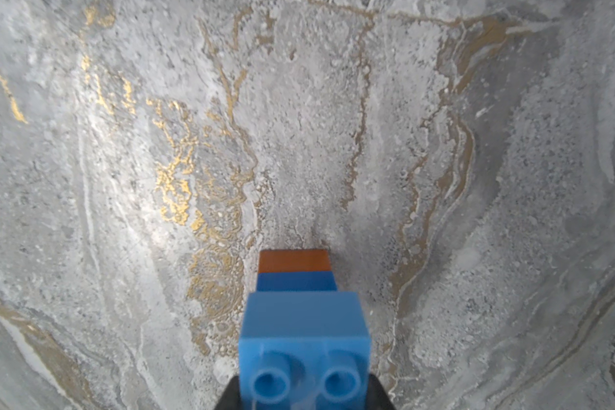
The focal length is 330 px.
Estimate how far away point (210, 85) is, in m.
0.130
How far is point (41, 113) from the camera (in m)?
0.128
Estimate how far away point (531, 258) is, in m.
0.171
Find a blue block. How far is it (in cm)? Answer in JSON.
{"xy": [306, 334], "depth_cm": 7.9}
